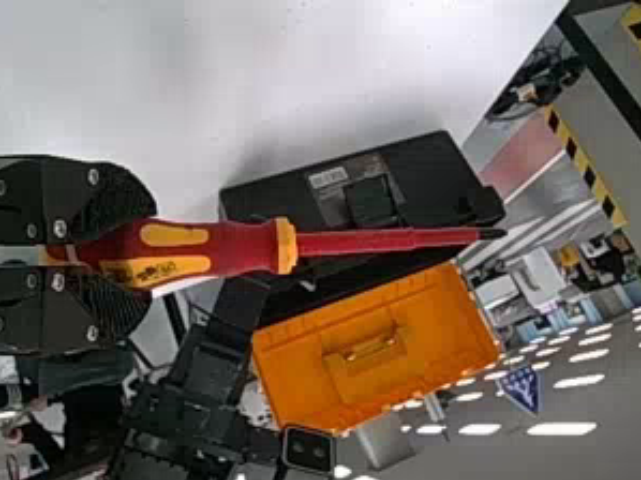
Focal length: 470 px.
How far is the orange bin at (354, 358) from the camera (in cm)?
73.7
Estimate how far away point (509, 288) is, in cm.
834.6
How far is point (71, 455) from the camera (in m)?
2.061
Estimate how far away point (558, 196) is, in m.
5.069
